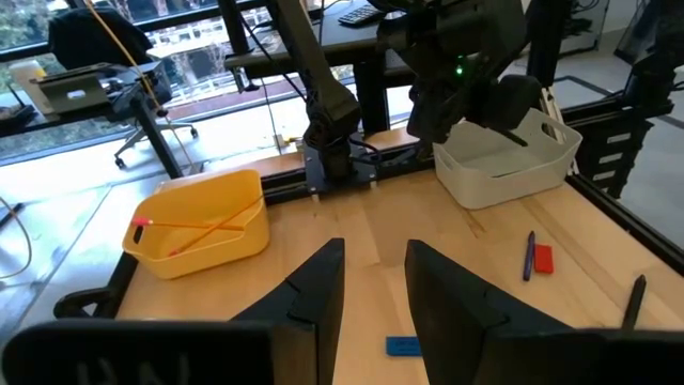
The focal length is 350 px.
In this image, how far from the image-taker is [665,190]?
160.1 centimetres

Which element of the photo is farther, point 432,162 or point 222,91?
point 222,91

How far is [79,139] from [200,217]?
3573mm

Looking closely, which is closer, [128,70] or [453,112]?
[453,112]

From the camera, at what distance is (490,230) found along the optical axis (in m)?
0.50

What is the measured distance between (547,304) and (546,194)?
213 mm

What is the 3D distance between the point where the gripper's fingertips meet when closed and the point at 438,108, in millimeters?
344

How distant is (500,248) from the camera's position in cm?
47.4

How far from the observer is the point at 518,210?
0.53 meters

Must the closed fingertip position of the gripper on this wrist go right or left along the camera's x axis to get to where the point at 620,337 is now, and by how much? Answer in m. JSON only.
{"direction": "right", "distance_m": 0.018}

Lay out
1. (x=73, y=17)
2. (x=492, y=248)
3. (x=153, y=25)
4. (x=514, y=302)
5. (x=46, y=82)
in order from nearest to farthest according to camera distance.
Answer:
(x=514, y=302) → (x=492, y=248) → (x=46, y=82) → (x=73, y=17) → (x=153, y=25)

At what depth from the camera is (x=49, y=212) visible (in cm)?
238.8

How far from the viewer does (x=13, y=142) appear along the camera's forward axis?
318.6cm

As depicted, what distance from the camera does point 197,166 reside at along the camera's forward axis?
2.48 meters

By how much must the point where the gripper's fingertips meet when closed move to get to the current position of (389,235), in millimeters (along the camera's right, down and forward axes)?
(57, 41, 417)

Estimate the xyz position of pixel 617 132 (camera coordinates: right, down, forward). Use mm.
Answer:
(522, -122, 657)

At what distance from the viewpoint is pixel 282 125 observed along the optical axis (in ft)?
9.12

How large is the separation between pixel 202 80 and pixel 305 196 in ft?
10.15

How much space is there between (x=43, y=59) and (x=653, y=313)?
3.78 m

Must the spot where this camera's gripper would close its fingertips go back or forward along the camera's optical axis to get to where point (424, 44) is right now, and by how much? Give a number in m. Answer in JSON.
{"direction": "forward", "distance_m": 0.264}

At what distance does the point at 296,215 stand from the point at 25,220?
2.74 meters

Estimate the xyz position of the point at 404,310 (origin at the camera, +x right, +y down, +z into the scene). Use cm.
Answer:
(7.3, 14.0, 42.2)

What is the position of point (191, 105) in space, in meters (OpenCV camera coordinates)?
(-1.437, -0.848, 3.229)

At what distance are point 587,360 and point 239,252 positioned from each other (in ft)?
1.71

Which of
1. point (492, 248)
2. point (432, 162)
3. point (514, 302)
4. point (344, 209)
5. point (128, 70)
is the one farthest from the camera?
point (128, 70)

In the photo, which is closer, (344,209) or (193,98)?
(344,209)

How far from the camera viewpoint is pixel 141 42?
8.930 ft
